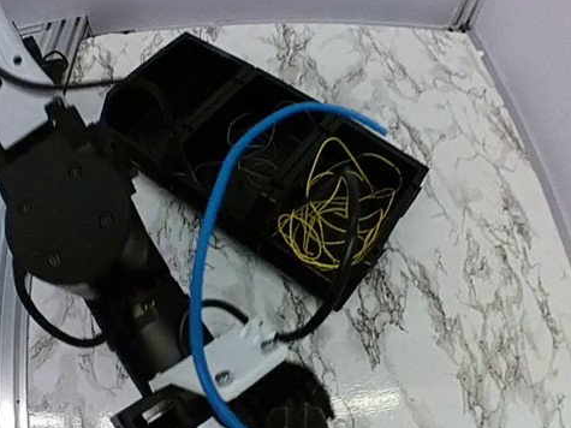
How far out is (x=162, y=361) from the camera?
206mm

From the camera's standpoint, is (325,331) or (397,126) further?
(397,126)

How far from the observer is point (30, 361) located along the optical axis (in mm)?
381

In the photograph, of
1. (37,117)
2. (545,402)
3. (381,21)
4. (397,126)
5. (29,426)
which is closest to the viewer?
(37,117)

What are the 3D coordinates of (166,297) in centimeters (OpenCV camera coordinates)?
(-6.6, 4.6, 22.0)

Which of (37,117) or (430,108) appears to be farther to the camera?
(430,108)

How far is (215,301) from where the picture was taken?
415mm

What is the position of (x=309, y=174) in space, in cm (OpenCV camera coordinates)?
(2.5, -4.1, 43.1)

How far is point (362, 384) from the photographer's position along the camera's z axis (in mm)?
407

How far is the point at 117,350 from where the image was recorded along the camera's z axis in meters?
0.22

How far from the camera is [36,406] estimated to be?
0.36m

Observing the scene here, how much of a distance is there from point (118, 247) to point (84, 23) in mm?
660

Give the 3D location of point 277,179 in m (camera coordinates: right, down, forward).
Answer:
(-0.008, -0.034, 0.415)

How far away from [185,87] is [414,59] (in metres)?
0.37

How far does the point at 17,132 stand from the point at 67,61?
472mm

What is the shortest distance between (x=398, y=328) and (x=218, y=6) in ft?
1.98

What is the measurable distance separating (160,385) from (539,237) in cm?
52.2

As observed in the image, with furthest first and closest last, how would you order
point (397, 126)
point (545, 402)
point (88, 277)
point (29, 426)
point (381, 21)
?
point (381, 21) > point (397, 126) > point (545, 402) > point (29, 426) > point (88, 277)

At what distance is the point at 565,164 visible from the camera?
0.52 meters

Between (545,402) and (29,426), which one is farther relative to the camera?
(545,402)

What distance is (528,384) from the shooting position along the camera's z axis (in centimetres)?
41.2

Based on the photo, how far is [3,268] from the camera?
42.5 cm

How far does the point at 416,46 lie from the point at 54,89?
0.61 metres
